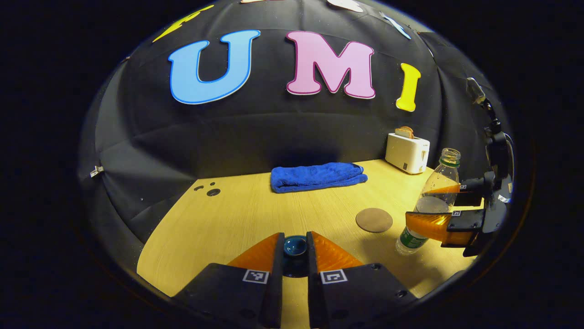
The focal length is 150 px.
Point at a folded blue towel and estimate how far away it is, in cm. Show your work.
Location: (318, 176)
Opposite edges: (270, 180), (363, 173)
Span in the image = √((363 − 270)² + (180 − 173)²) = 93 px
Physical span ≈ 34.4 cm
Distance = focal length × physical span / span in the image = 150 × 34.4 / 93 = 55.5 cm
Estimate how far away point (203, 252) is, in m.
0.22
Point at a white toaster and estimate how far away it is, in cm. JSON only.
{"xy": [406, 153], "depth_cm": 49.9}
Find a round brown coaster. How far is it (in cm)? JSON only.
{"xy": [374, 220], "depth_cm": 30.8}
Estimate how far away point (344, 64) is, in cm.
38.5
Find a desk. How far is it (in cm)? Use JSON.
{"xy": [237, 219], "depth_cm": 35.2}
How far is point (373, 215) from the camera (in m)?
0.32
